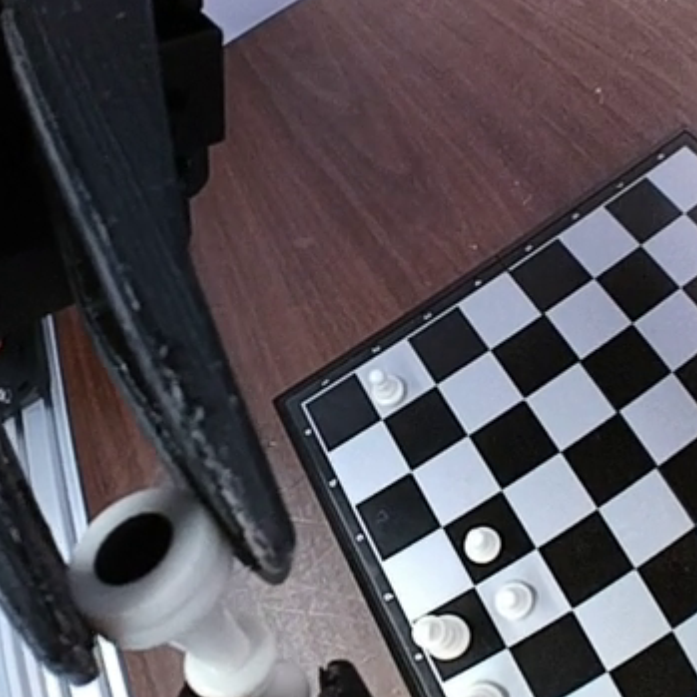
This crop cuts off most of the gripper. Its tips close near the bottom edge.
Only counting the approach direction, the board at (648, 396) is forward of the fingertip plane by 0.17 m.
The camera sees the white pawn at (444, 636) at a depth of 0.26 m.
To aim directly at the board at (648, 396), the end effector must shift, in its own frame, down.
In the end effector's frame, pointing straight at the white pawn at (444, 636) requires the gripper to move down.
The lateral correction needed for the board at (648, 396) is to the right.
